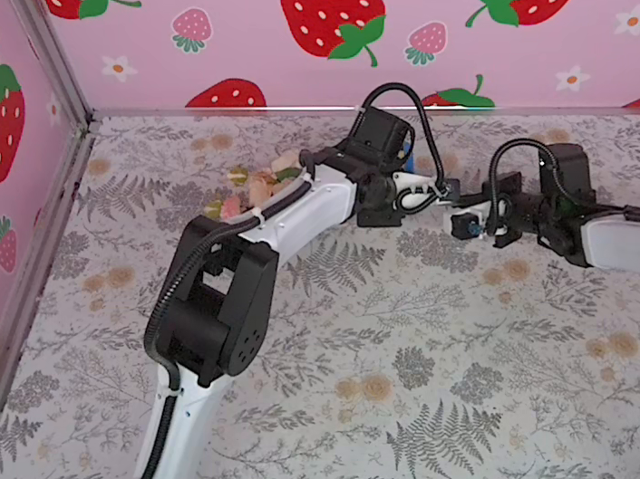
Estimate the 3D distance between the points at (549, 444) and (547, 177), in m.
0.35
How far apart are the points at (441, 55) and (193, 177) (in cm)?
48.4
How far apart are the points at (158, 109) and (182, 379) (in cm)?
77.4
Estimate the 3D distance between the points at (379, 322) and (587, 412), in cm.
30.5
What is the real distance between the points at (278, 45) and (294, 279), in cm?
41.6
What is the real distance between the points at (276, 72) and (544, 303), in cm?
61.2
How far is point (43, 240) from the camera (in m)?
1.11
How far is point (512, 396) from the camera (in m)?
0.89
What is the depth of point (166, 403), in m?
0.61
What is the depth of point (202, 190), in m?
1.12
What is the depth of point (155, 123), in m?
1.22
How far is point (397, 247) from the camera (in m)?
1.04
